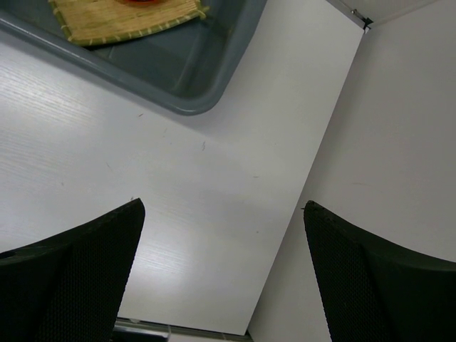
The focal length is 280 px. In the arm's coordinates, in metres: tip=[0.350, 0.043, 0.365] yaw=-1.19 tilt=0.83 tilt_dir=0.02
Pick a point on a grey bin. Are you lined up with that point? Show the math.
Grey bin: at (181, 67)
Where the gripper would land if it went straight down: (158, 158)
Offset right in the image: about 0.039 m
Offset up in the image: about 0.152 m
Image right, in the arm's axes = (cos(yaw), sin(yaw)) = (cos(-1.19), sin(-1.19)) = (0.372, -0.928)
Image up, in the arm's axes = (-sin(yaw), cos(yaw)) = (0.928, 0.372)
Move = offset right * image right + offset up * image up = 0.039 * (0.372, -0.928) + 0.152 * (0.928, 0.372) = (0.156, 0.020) m
Target = tip + move = (0.350, 0.043) + (0.156, 0.020) = (0.506, 0.063) m
Distance to move = sqrt(0.156^2 + 0.020^2) = 0.157 m
Lined up (within 0.02 m)? 0.157 >= 0.02, so no
